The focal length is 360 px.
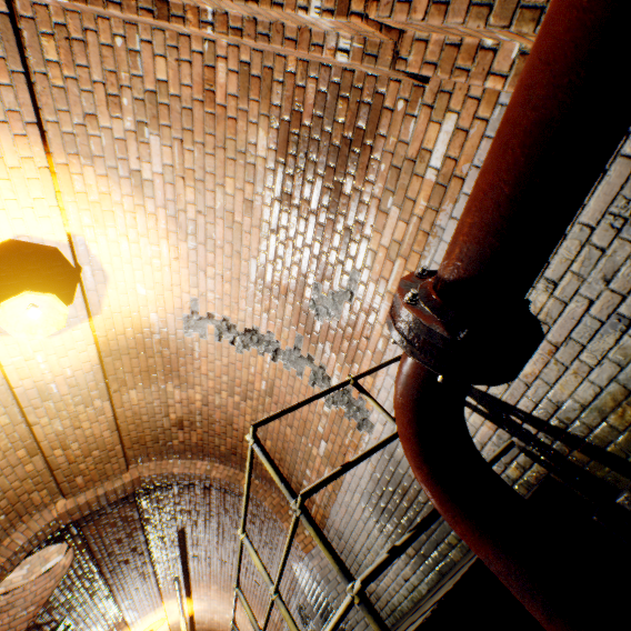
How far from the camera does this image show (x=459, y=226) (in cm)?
85

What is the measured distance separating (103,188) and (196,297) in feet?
4.38

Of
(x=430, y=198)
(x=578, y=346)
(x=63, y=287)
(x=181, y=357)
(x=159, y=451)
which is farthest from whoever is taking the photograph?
(x=159, y=451)

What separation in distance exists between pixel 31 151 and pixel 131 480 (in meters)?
4.62

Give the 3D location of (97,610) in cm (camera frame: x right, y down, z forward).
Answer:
(-455, 614, 717)

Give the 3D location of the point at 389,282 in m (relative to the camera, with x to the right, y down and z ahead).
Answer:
(0.58, -0.25, 2.81)

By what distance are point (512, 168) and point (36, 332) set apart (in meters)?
3.68

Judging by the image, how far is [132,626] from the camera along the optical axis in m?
8.56

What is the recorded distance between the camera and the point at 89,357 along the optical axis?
13.1 feet

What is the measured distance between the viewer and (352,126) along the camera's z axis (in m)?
2.62

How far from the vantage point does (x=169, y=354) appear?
447 centimetres

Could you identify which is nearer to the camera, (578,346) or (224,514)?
(578,346)

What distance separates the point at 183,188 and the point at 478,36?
8.62ft

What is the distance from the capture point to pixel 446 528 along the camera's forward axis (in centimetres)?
300

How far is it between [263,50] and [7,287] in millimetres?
2936

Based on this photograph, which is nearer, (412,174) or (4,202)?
(412,174)

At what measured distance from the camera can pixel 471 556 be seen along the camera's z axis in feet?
6.94

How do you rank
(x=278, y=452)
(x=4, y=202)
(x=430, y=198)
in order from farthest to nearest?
(x=278, y=452) > (x=4, y=202) > (x=430, y=198)

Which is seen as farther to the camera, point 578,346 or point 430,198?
point 430,198

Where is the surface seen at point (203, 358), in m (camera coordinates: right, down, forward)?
(-1.43, 0.55, 4.52)

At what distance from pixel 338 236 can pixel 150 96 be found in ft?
6.12

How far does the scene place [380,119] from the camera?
247 centimetres

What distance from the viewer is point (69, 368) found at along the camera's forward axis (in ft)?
12.9
